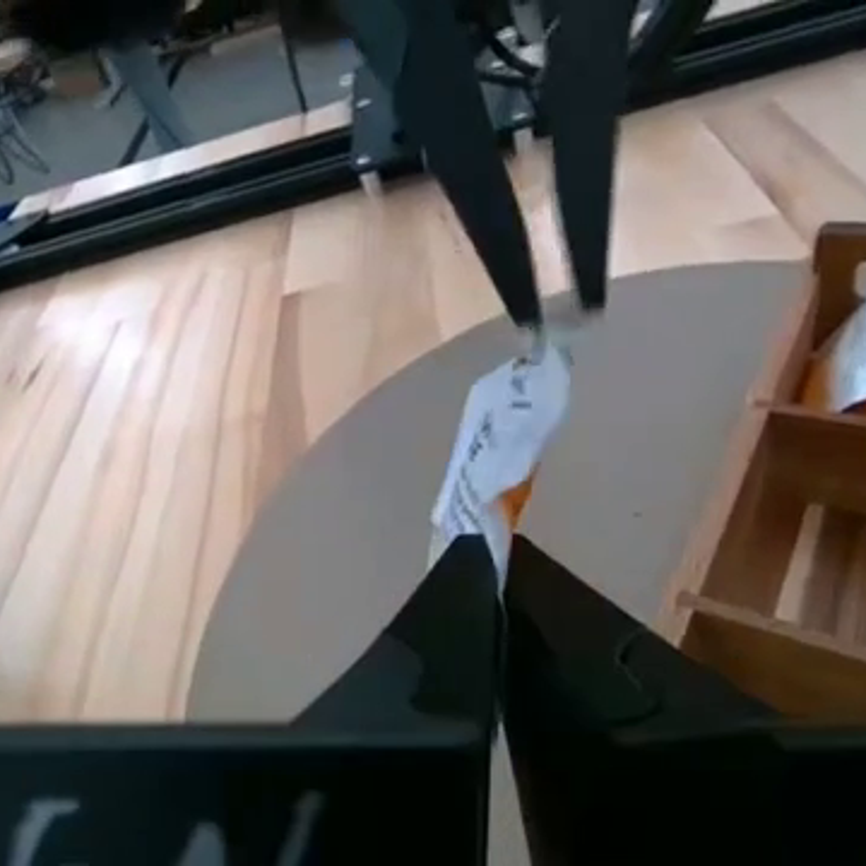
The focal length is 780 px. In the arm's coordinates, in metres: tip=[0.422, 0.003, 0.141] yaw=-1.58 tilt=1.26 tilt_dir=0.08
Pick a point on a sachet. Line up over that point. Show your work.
Sachet: pixel (494, 458)
Spot straight below the gripper: below the image
Error right in the image ~ 0.003 m
Error up in the image ~ 0.010 m
Image right, in the arm's axes = (cos(yaw), sin(yaw)) = (cos(-1.58), sin(-1.58)) = (-0.009, -1.000)
Image up, in the arm's axes = (-sin(yaw), cos(yaw)) = (1.000, -0.009)
Move = error right * image right + error up * image up = 0.003 * (-0.009, -1.000) + 0.010 * (1.000, -0.009) = (0.010, -0.003) m
Target = tip + move = (0.422, 0.003) + (0.010, -0.003) = (0.432, 0.000) m
Length of the move = sqrt(0.010**2 + (-0.003)**2) = 0.010 m
Lined up to begin with (within 0.02 m)? 0.010 < 0.02, so yes
